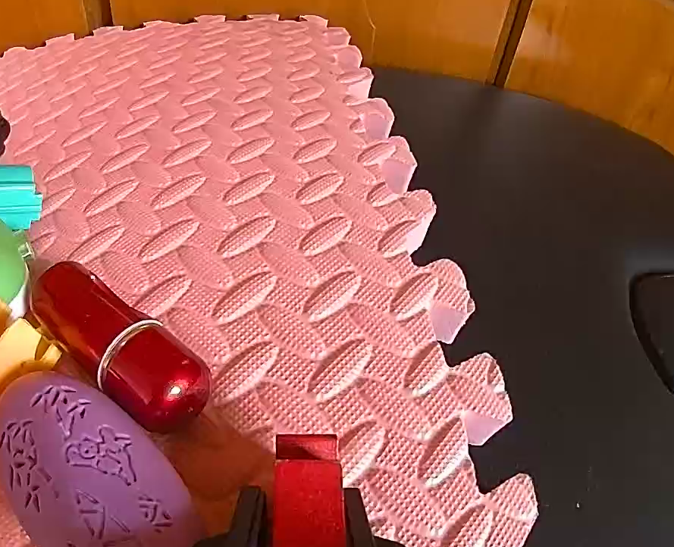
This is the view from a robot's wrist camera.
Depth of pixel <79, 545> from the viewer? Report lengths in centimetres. It's 8.0 centimetres away.
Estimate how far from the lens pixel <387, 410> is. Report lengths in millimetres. About 143 millimetres from the camera.
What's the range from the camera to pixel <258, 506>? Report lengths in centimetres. Depth: 9.9 centimetres.
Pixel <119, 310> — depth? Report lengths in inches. It's roughly 4.9 inches from the lens.
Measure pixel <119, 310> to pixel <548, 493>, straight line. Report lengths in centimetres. Somewhere around 16.0 centimetres.
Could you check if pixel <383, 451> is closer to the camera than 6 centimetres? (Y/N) N.
